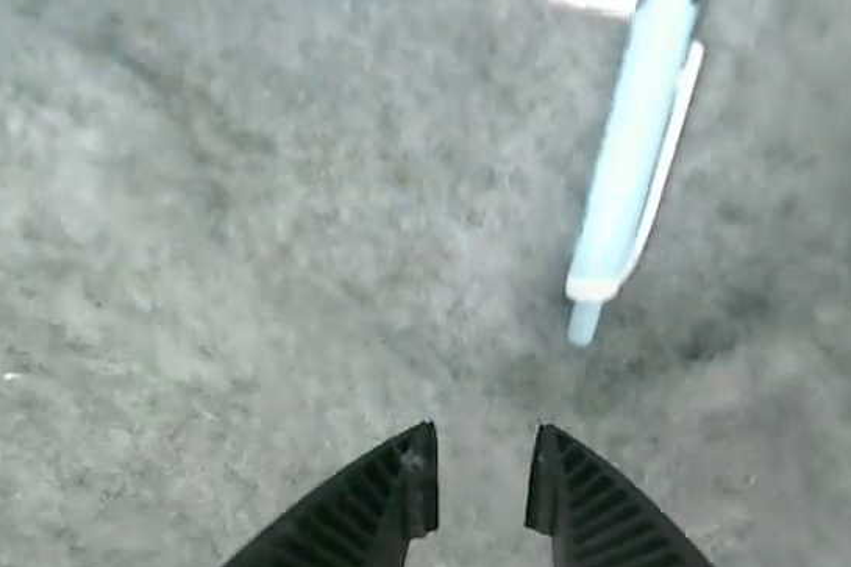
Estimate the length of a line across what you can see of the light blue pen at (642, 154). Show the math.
Physical size: about 1.5 cm
Edge pixels: (602, 144), (672, 162)
Apparent size = sqrt((672 - 602)^2 + (162 - 144)^2) = 72 px
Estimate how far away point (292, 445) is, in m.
0.158
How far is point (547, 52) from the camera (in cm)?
13.3
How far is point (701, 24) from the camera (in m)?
0.133
